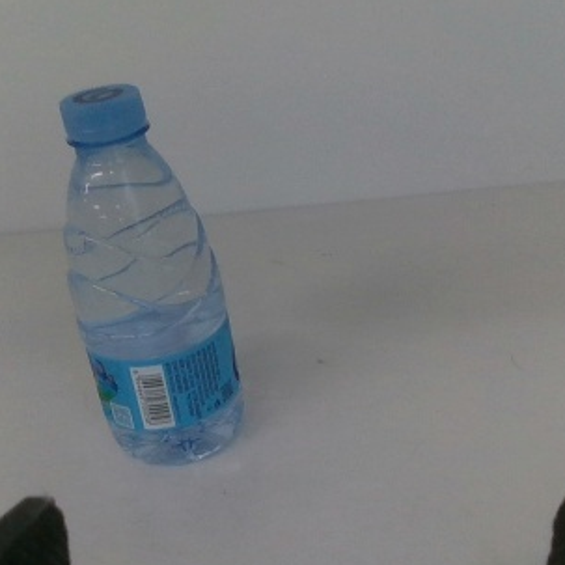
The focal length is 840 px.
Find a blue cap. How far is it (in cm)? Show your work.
Position in the image: (105, 120)
Endpoints: (64, 124), (142, 106)
Span in the image = √((142 − 64)² + (124 − 106)²) = 80 px
Physical span ≈ 3.0 cm
Distance = focal length × physical span ÷ span in the image = 840 × 3.0 ÷ 80 = 31.5 cm
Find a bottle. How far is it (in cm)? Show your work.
Position in the image: (146, 288)
Endpoints: (101, 88), (185, 461)
Span in the image = √((185 − 101)² + (461 − 88)²) = 382 px
Physical span ≈ 16.7 cm
Distance = focal length × physical span ÷ span in the image = 840 × 16.7 ÷ 382 = 36.7 cm
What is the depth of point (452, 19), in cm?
56.8
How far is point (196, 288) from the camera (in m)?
0.353
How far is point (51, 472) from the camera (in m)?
0.400
